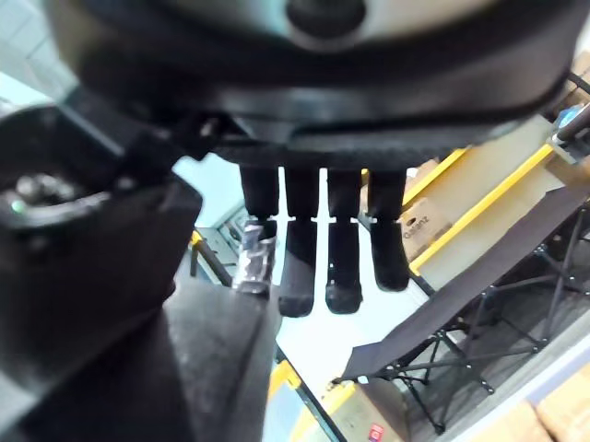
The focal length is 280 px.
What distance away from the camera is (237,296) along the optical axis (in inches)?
3.05

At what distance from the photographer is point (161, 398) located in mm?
48

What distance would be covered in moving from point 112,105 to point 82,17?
0.62 inches

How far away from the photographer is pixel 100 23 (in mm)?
39

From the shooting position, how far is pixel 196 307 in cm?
6.8

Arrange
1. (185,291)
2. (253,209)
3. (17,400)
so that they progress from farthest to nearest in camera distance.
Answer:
(253,209), (185,291), (17,400)

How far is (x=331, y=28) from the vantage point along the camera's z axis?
0.041 meters

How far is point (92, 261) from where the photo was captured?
0.042 metres

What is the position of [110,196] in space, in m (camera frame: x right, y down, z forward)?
(-0.029, -0.005, 0.043)

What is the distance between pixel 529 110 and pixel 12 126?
0.087 meters

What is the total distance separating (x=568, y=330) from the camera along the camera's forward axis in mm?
1174

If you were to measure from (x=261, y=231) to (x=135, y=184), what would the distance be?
0.060 meters

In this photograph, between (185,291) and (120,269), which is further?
(185,291)

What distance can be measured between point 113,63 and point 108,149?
14 mm

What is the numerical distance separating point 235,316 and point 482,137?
0.070 m

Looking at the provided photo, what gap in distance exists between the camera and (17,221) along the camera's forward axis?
1.39 inches

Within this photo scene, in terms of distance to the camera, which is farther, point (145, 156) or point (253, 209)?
point (253, 209)

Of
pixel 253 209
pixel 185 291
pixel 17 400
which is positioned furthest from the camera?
pixel 253 209

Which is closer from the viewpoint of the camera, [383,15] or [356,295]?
[383,15]

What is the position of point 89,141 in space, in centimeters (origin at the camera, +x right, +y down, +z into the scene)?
(-3.3, -1.3, 4.3)

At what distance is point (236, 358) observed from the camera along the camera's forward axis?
6.6 centimetres

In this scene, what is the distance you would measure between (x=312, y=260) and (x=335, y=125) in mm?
68

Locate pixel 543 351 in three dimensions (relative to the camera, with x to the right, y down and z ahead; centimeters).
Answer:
(102.5, 53.2, 118.8)
